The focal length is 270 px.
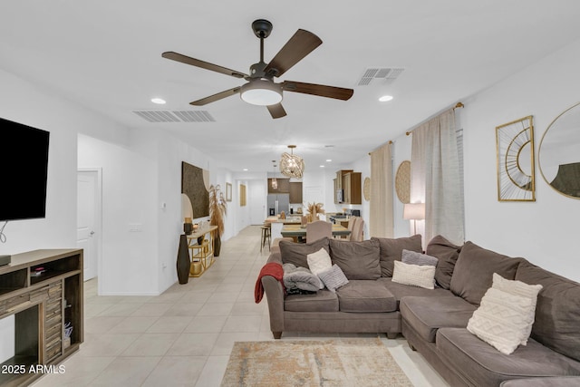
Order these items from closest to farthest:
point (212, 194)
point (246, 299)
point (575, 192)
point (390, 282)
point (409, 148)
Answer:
point (575, 192)
point (390, 282)
point (246, 299)
point (409, 148)
point (212, 194)

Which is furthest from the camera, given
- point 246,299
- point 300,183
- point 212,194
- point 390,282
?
point 300,183

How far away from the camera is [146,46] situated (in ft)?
6.75

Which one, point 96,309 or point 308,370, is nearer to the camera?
point 308,370

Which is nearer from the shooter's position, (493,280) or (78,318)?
(493,280)

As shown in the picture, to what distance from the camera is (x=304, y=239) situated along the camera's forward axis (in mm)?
6395

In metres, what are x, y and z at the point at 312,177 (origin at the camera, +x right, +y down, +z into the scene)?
(0.87, -0.64, 10.46)

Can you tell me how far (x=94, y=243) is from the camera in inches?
201

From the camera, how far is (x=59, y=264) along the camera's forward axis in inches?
106

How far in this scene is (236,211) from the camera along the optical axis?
10.6 metres

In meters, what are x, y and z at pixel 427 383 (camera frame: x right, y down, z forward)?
(1.12, 1.56, 2.18)

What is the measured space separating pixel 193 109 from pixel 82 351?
2.93m

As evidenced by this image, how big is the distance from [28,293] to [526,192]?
446 centimetres

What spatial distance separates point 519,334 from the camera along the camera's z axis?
1.84m

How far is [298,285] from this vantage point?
9.60 feet

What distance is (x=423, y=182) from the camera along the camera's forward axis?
4.14 metres

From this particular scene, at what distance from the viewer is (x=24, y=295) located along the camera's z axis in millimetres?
2186

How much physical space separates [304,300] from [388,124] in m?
3.03

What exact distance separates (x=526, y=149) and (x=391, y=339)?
2.29 metres

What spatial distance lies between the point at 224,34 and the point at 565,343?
10.3 feet

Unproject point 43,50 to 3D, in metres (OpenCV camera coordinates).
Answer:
(-1.94, -1.13, 2.10)

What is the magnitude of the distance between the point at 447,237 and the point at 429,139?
141 cm
